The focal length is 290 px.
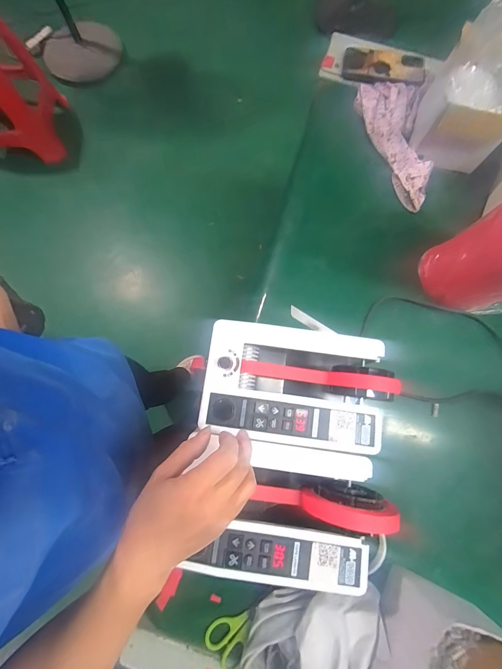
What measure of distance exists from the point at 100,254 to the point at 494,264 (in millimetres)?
1477

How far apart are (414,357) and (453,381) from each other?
0.225 ft

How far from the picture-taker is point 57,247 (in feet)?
4.551

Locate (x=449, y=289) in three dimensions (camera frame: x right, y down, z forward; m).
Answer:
(0.316, -0.072, 0.466)

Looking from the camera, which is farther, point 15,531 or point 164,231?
point 164,231

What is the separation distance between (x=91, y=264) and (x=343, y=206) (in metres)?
1.265

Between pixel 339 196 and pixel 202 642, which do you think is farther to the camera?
pixel 339 196

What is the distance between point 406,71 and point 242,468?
811 millimetres

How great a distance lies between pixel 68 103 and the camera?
1.458m

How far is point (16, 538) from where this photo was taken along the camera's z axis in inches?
6.93

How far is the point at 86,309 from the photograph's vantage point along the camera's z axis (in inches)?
54.89

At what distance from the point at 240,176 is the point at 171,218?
0.373 m

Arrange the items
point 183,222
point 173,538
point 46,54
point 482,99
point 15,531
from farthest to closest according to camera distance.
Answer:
point 46,54 > point 183,222 > point 482,99 > point 173,538 > point 15,531

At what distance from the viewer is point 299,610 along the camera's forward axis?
385 millimetres

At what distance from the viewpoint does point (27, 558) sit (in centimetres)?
18.1

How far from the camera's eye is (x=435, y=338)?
0.491 meters

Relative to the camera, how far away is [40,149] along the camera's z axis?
1305 millimetres

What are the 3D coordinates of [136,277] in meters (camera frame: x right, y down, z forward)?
(-0.557, -0.274, 1.418)

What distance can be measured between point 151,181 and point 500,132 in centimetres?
129.3

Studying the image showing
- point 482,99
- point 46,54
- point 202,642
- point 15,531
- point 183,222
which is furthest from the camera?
point 46,54

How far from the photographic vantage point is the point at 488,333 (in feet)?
1.592

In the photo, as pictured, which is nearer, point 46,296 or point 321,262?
point 321,262

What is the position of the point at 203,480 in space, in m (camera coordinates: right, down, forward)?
(-0.036, 0.111, 0.222)
